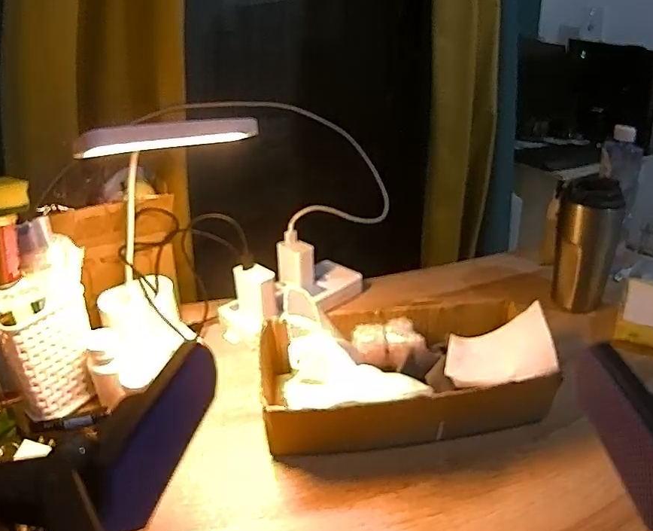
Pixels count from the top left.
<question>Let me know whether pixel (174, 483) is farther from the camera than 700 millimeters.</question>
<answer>No.</answer>
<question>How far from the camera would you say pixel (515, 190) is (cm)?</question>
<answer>Its depth is about 131.7 centimeters.</answer>
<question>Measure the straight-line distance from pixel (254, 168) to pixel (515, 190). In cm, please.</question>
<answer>~83.3 centimeters</answer>
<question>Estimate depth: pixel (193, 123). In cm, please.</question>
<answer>It's 33.2 centimeters away.</answer>
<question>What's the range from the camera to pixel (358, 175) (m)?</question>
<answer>The depth is 1.109 meters.</answer>
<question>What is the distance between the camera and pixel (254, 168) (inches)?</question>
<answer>About 35.8 inches from the camera.</answer>
